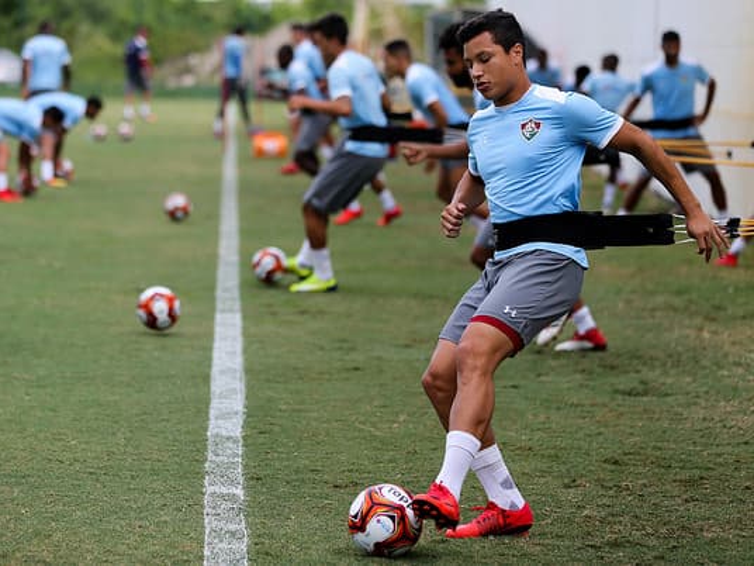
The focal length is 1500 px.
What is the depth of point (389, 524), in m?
5.332
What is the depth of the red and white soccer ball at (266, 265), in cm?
1273.4
